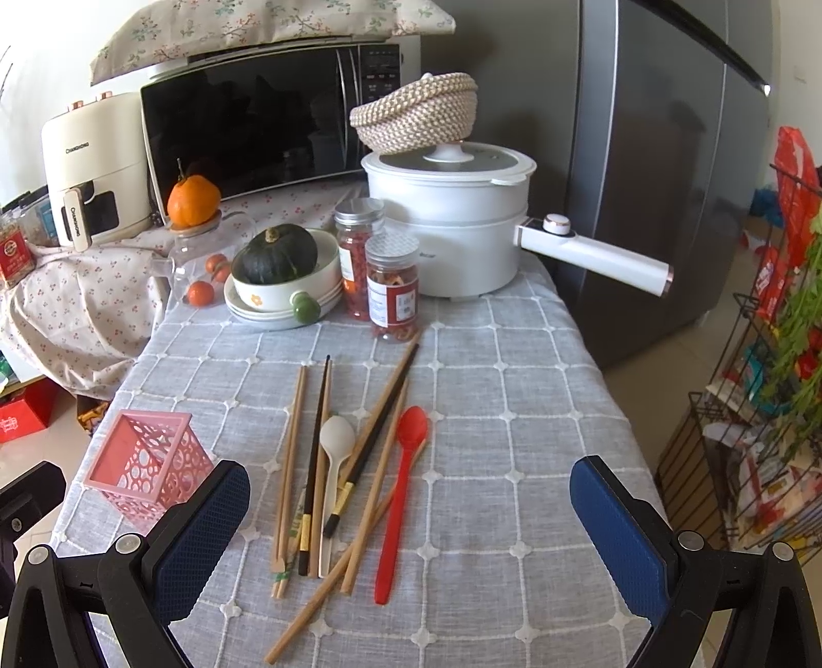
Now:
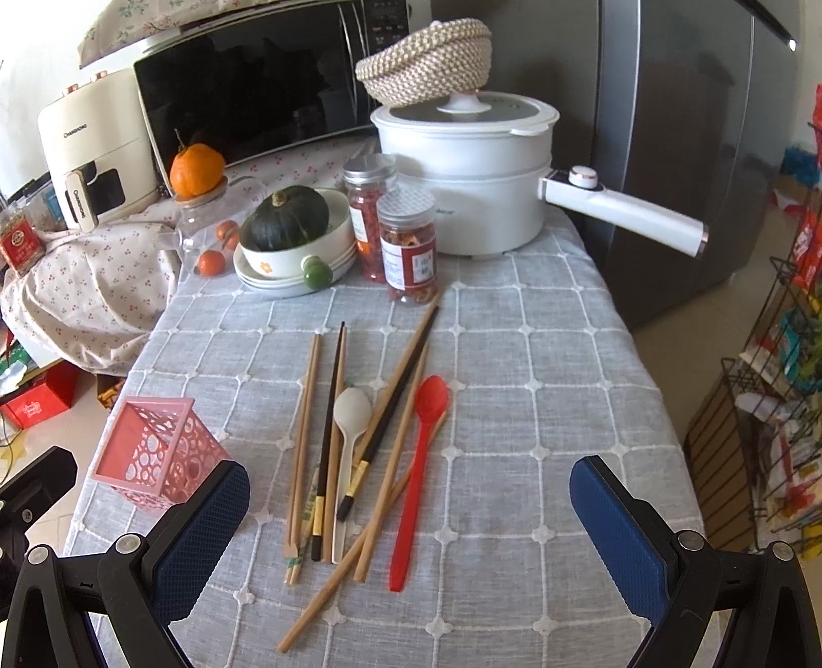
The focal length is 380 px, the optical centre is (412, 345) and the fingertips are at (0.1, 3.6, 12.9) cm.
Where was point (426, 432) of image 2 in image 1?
[407, 458]
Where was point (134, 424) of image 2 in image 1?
[127, 437]
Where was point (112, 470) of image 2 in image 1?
[105, 478]
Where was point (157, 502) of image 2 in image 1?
[149, 512]
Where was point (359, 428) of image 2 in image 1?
[344, 453]
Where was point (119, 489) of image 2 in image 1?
[112, 496]
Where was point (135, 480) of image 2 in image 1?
[127, 489]
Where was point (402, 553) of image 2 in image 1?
[387, 568]
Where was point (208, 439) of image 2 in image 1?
[201, 455]
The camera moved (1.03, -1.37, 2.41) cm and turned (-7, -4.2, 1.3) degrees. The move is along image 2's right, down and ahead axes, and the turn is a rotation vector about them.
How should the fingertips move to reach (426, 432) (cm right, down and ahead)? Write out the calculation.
In image 1: (407, 458)
Lens distortion: too large to triangulate
Estimated depth ≈ 30.9 cm
Right of the camera = (x − centre x) × depth ÷ focal length = (426 − 412) × 30.9 ÷ 380 = 1.1 cm
Down from the camera = (y − centre y) × depth ÷ focal length = (432 − 345) × 30.9 ÷ 380 = 7.1 cm
From the fingertips = (right, down, depth) − fingertips = (1.1, 7.1, 30.9) − (0.1, 3.6, 12.9) = (1.0, 3.5, 18.0) cm
Between the fingers? no
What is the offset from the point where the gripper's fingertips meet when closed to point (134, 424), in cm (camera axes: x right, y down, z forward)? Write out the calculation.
In image 1: (127, 437)
Lens distortion: noticeable, but triangulation still works here
With the camera's turn undone = (127, 437) rotated by (7, 4.2, -1.3) degrees = (175, 391)
Shift in x = 175 − 134 = 41 px
Pixels from centre = 175 − 412 = -237 px
Depth = (focal length × move right − pixels from centre × move ahead) ÷ shift = (380 × 1.03 − (-237) × 2.41) ÷ 41 = (391.4 − (-571.17)) ÷ 41 = 962.57 ÷ 41 = 23.5 cm
Right of the camera ≈ -21.9 cm
Down from the camera ≈ 6.2 cm
From the fingertips = (right, down, depth) − fingertips = (-21.9, 6.2, 23.5) − (0.1, 3.6, 12.9) = (-22.0, 2.6, 10.6) cm
Between the fingers? no
